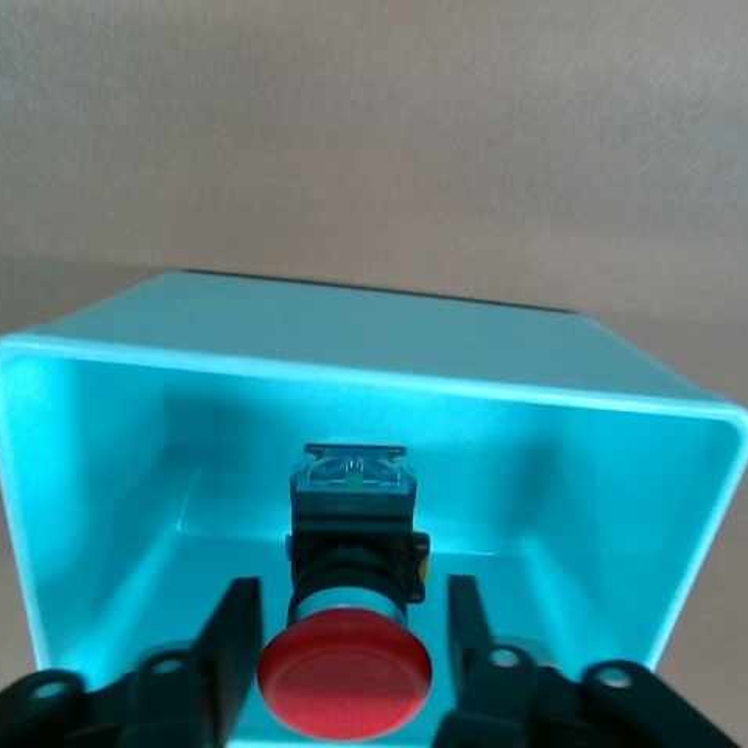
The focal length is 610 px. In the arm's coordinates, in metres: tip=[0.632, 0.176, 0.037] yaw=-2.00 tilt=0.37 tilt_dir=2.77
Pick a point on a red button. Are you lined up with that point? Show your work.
Red button: at (345, 673)
Going straight down, the gripper lands at: (354, 609)
Gap right in the image ~ -0.001 m
Gap up in the image ~ 0.018 m (measured in the arm's xy plane; from this camera angle, the point appears below the landing spot)
Image right, in the arm's axes = (cos(yaw), sin(yaw)) = (cos(-2.00), sin(-2.00)) = (-0.416, -0.909)
Image up, in the arm's axes = (-sin(yaw), cos(yaw)) = (0.909, -0.416)
Move = gap right * image right + gap up * image up = -0.001 * (-0.416, -0.909) + 0.018 * (0.909, -0.416) = (0.017, -0.007) m
Target = tip + move = (0.632, 0.176) + (0.017, -0.007) = (0.649, 0.169) m
Distance to move = sqrt(0.017**2 + (-0.007)**2) = 0.018 m
Lined up (within 0.02 m)? 0.018 < 0.02, so yes
